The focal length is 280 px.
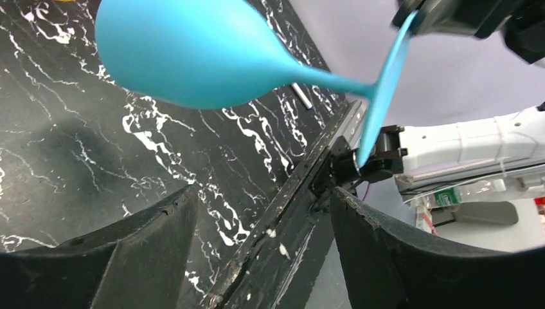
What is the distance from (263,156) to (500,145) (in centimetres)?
35.6

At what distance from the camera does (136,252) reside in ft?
0.26

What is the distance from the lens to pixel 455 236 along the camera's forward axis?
8.796ft

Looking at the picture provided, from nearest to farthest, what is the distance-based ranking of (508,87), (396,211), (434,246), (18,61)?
(434,246), (18,61), (508,87), (396,211)

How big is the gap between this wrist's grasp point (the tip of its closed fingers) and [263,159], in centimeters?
29.9

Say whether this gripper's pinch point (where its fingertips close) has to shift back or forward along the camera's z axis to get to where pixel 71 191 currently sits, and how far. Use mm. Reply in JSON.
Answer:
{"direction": "forward", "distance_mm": 106}

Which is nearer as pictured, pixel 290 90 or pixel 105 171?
pixel 105 171

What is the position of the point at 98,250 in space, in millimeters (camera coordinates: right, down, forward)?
(-39, 21, 64)

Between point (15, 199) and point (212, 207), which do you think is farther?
point (212, 207)

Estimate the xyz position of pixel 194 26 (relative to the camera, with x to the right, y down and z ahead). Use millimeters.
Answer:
(-41, -73, 155)

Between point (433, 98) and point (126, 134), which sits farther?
point (433, 98)

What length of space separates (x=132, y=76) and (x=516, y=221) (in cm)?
320.8

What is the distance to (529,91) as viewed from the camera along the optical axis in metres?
0.59

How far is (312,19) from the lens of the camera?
71.5 cm

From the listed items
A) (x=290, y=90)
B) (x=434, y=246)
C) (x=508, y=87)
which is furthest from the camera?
(x=508, y=87)

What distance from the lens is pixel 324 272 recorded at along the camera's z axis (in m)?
0.47

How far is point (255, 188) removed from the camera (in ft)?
1.38

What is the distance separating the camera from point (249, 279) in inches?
14.59

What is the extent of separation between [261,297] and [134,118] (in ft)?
0.92

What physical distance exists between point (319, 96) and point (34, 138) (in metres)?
0.52

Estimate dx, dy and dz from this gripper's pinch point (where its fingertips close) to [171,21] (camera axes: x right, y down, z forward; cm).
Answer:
(-5.2, -9.4, 0.6)

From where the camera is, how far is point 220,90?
0.17 metres

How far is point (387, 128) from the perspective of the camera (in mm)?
480

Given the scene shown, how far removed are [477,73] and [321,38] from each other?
36.9 centimetres

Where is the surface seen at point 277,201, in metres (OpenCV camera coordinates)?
(0.017, 0.071, 0.447)

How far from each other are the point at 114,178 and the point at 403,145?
423mm

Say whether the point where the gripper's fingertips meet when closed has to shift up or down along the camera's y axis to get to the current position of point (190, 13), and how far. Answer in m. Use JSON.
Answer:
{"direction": "up", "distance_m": 0.098}
